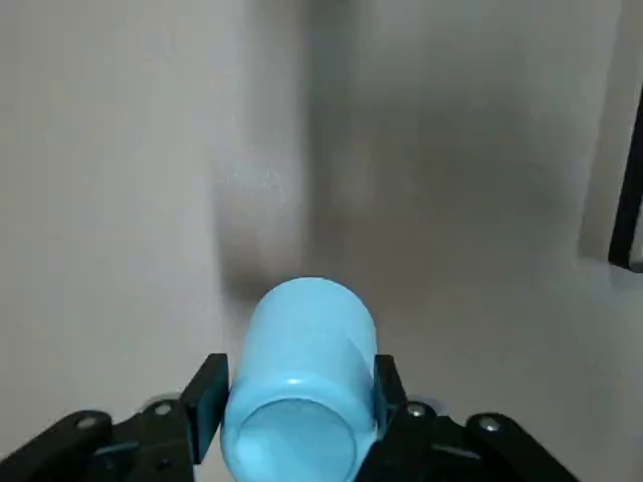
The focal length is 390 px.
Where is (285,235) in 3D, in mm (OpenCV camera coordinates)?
(-19, -6, 203)

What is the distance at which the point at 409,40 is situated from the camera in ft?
0.599

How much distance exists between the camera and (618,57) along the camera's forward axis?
0.594 feet

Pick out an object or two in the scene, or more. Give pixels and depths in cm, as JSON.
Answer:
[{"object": "light blue cup", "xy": [299, 387], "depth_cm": 12.2}]

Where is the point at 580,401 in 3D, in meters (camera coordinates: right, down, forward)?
(0.144, 0.086, 0.216)

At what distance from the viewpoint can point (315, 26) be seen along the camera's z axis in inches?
7.19

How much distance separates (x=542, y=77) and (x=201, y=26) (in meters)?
0.164

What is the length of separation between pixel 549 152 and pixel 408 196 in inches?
2.82

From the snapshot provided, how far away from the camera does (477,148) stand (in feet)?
0.627

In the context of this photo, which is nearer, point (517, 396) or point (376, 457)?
point (376, 457)

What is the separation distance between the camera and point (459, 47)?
0.182 metres

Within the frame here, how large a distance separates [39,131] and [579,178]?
272 mm

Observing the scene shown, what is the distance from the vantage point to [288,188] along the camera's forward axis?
0.649 ft

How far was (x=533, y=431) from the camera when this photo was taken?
220 mm

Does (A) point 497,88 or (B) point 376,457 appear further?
(A) point 497,88

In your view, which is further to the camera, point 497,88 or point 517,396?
point 517,396

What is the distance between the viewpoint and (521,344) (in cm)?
21.0

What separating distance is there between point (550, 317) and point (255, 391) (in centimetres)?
16.5
